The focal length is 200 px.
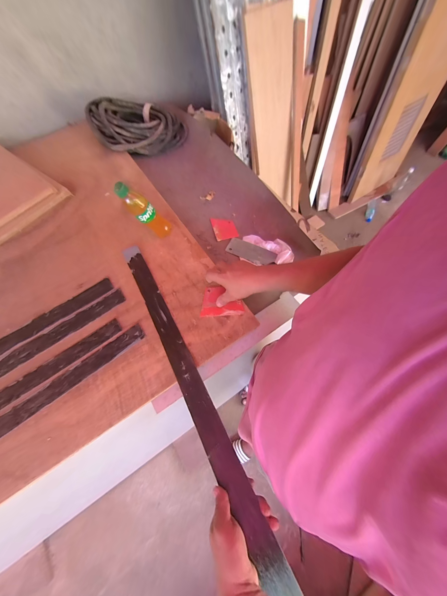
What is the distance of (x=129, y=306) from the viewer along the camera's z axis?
525 millimetres

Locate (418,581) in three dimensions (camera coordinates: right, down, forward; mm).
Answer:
(132, 192, 134)

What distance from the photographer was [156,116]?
0.87 m

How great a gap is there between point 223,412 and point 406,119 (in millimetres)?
2326

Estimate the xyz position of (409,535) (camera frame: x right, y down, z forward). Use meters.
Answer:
(0.130, 0.166, 0.138)

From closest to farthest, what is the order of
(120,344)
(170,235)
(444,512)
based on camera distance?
(444,512) → (120,344) → (170,235)

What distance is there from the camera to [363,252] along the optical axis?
248 mm

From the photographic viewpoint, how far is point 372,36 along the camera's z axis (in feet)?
3.60

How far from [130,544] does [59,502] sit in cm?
41.0

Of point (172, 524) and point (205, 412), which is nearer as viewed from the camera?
point (205, 412)

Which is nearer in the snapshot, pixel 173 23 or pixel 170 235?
pixel 170 235

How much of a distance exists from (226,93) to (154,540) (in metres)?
2.10

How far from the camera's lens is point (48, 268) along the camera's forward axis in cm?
58.6

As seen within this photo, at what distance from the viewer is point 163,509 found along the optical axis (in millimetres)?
1017

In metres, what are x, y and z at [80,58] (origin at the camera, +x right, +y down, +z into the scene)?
(-0.574, -0.960, 0.795)

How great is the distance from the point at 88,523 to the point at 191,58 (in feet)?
7.42

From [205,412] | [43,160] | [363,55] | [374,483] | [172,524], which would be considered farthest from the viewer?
[363,55]

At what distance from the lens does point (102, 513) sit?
0.97 meters

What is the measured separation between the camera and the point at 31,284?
568 mm

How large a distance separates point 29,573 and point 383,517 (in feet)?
5.45

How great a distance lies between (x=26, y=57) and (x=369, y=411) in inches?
55.33

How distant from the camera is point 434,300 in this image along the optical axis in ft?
0.51
